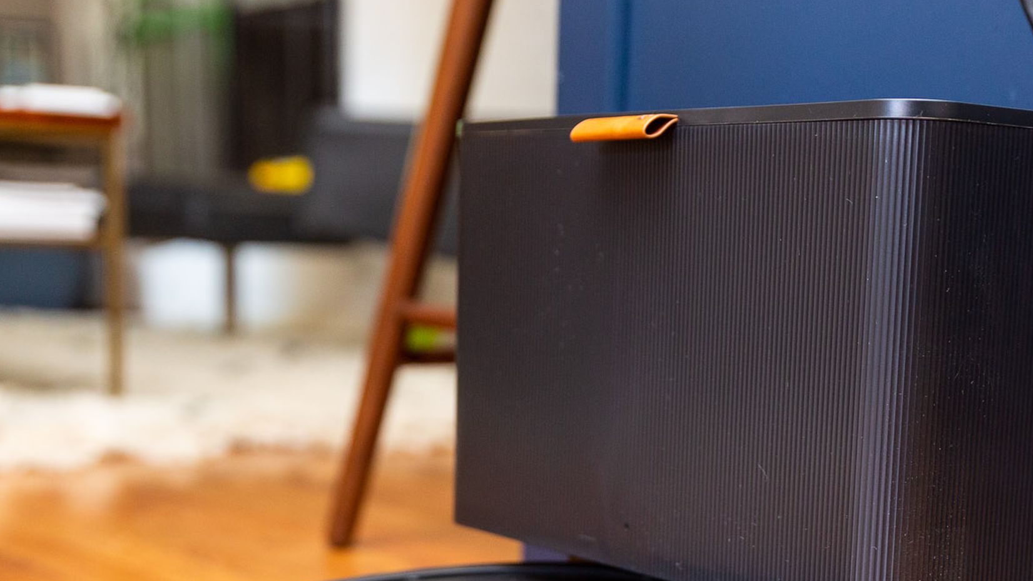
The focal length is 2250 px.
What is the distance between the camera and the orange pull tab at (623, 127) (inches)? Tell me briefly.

The range from the camera to the orange pull tab at (623, 127) is 39in.

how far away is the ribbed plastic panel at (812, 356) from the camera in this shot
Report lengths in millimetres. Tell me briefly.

The distance between the lens and the ribbed plastic panel at (812, 356) is 949mm.

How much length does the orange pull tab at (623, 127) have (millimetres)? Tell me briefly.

Physically, the orange pull tab at (623, 127) is about 48mm in length.

